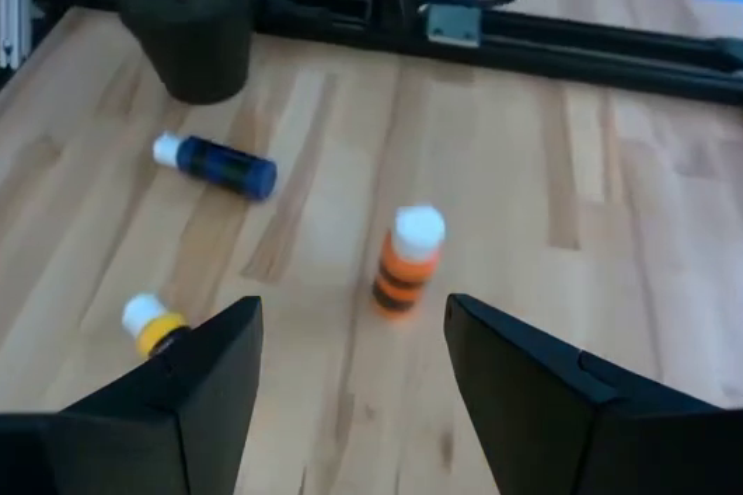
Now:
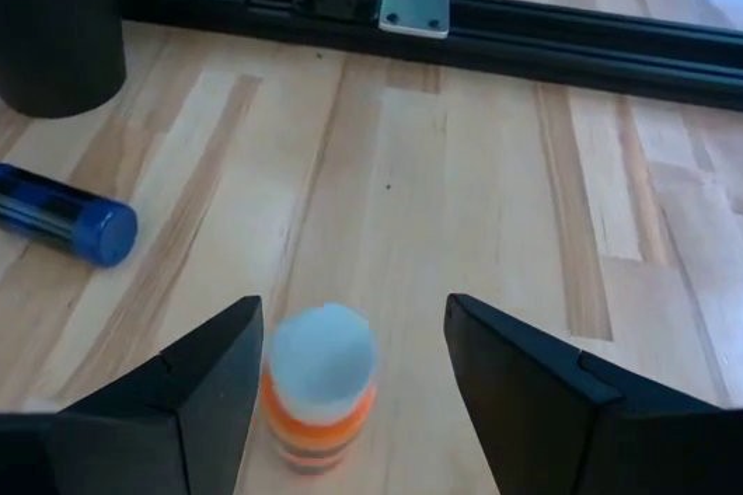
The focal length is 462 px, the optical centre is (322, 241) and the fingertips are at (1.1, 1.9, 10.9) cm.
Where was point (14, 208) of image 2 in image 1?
[208, 164]
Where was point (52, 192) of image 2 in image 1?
[230, 154]
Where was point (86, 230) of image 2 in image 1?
[254, 178]
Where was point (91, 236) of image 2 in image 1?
[257, 181]
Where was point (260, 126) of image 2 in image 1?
[345, 111]
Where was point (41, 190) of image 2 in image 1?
[224, 152]
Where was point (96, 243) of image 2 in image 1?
[259, 185]
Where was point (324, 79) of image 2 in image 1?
[387, 76]
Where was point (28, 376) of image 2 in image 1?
[222, 265]
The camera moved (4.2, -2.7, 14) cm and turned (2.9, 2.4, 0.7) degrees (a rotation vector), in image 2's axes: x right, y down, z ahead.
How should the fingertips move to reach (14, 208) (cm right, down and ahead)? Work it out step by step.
In image 1: (208, 164)
Lens distortion: small
Corrected for the turn = (208, 164) rotated by (-2.9, -2.4, -0.7) degrees = (187, 189)
Parallax in x = 187 − 14 = 173 px
Pixels from centre = 187 − 322 = -135 px
Depth = (focal length × move right − pixels from centre × move ahead) ÷ parallax = (462 × 4.2 − (-135) × 14) ÷ 173 = (1940.4 − (-1890)) ÷ 173 = 3830.4 ÷ 173 = 22.1 cm
Right of the camera ≈ -15.0 cm
Down from the camera ≈ -1.6 cm
Offset = (right, down, depth) − fingertips = (-15.0, -1.6, 22.1) − (1.1, 1.9, 10.9) = (-16.1, -3.5, 11.2) cm
Would the fingertips close on that exact spot? no
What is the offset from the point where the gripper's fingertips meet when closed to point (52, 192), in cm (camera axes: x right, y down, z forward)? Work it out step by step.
In image 1: (230, 154)
Lens distortion: small
Corrected for the turn = (230, 154) rotated by (-2.9, -2.4, -0.7) degrees = (210, 179)
Parallax in x = 210 − 52 = 158 px
Pixels from centre = 210 − 322 = -112 px
Depth = (focal length × move right − pixels from centre × move ahead) ÷ parallax = (462 × 4.2 − (-112) × 14) ÷ 158 = (1940.4 − (-1568)) ÷ 158 = 3508.4 ÷ 158 = 22.2 cm
Right of the camera = (x − centre x) × depth ÷ focal length = (52 − 322) × 22.2 ÷ 462 = -13.0 cm
Down from the camera = (y − centre y) × depth ÷ focal length = (192 − 241) × 22.2 ÷ 462 = -2.4 cm
Offset = (right, down, depth) − fingertips = (-13.0, -2.4, 22.2) − (1.1, 1.9, 10.9) = (-14.1, -4.3, 11.3) cm
Would the fingertips close on that exact spot? no
